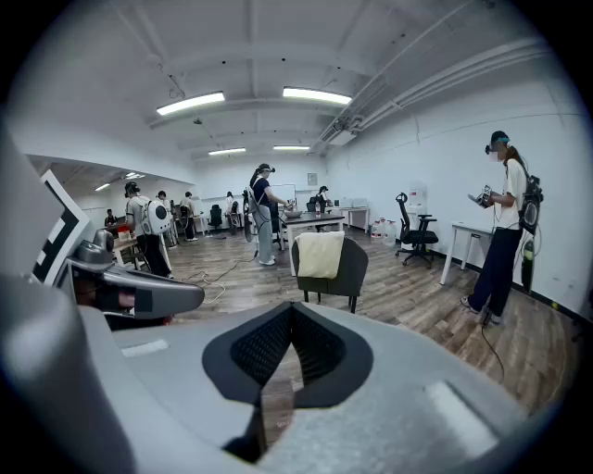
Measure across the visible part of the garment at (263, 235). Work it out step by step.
Physical span ≈ 88.2 cm
Edge pixels: (260, 204), (267, 261)
Apparent span = √((267 − 260)² + (261 − 204)²) = 57 px
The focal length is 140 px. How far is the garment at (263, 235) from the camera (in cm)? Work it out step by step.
Distance = focal length × physical span ÷ apparent span = 140 × 88.2 ÷ 57 = 216.6 cm
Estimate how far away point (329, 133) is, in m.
3.474
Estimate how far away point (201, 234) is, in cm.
482.0
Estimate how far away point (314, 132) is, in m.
4.080
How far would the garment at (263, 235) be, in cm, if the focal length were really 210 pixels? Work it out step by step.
Distance = focal length × physical span ÷ apparent span = 210 × 88.2 ÷ 57 = 324.9 cm
